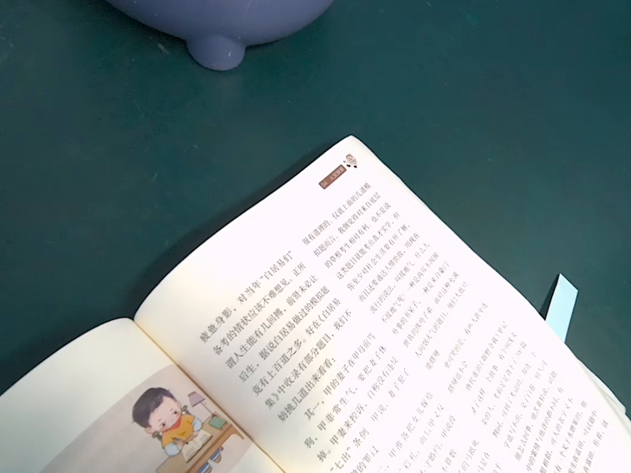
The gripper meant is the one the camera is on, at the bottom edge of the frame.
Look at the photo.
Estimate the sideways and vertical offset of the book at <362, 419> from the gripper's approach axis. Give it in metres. Aligning the claw with the book at <362, 419> in the end effector's frame takes 0.004 metres to the left and 0.072 metres down.
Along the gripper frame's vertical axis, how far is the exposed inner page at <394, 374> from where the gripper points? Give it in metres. The TCP, moving up or down in the end effector's frame to center on the exposed inner page at <394, 374>, needs to go 0.064 metres down.
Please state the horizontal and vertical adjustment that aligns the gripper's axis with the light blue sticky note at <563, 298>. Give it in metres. It's 0.133 metres to the right and 0.065 metres down in the gripper's frame.
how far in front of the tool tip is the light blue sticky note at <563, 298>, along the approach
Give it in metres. Roughly 0.167 metres ahead of the tips.
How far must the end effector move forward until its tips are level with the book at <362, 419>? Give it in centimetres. Roughly 7.8 centimetres.
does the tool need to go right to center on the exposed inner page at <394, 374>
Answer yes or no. Yes
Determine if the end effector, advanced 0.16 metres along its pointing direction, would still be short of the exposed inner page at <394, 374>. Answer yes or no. No
